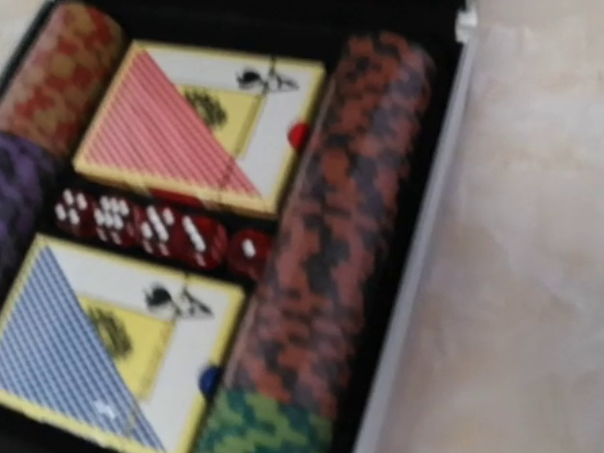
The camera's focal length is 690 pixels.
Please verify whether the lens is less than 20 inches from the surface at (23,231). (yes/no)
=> yes
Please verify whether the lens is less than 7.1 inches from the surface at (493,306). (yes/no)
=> no
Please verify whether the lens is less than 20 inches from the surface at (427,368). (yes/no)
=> yes
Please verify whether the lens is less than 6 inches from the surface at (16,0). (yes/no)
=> no
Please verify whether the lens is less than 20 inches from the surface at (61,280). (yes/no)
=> yes
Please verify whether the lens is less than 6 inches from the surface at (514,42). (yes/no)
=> no
